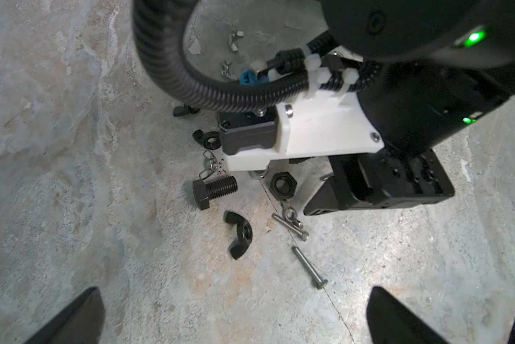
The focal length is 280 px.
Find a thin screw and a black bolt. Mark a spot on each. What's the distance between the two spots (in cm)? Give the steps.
Thin screw: at (319, 280), depth: about 24.5 cm
Black bolt: at (223, 186), depth: about 26.2 cm
Difference across the image: about 11.4 cm
Depth difference = 26.2 - 24.5 = 1.7 cm
Distance = sqrt(difference across the image^2 + depth difference^2) = sqrt(11.4^2 + 1.7^2) = 11.5 cm
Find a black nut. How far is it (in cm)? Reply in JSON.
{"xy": [283, 184], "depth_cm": 27.5}
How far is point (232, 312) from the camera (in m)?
0.24
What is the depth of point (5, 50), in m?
0.32
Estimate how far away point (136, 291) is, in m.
0.24
